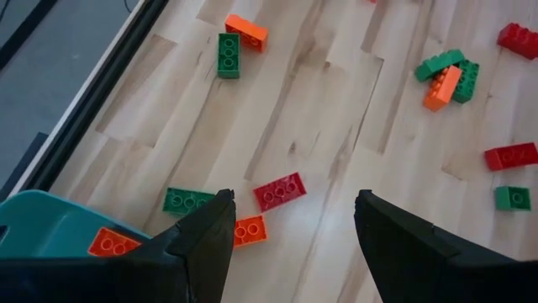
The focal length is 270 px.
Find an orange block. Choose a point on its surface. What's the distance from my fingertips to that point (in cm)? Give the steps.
Where the fingertips would meet: at (296, 202), depth ≈ 11.0 cm
Orange block: at (445, 81), depth ≈ 40.1 cm
Forward = object depth - fingertip depth = 40.1 - 11.0 = 29.1 cm
Right of the fingertips ≈ 24.9 cm
Down from the fingertips ≈ -12.8 cm
Distance = √(forward² + right² + down²) = √(29.1² + 24.9² + (-12.8)²) = 40.4 cm
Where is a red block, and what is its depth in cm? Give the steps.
Location: (514, 156)
Edge pixels: (509, 145), (513, 167)
Size in pixels = √((513 - 509)² + (167 - 145)²) = 22 px
Actual size ≈ 3.1 cm
Depth = focal length · actual size / size in pixels = 270 · 3.1 / 22 = 38.0 cm
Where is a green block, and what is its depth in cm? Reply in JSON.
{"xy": [432, 66], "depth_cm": 40.6}
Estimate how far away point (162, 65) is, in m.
0.41
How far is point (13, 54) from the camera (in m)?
1.29
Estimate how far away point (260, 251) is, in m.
0.36
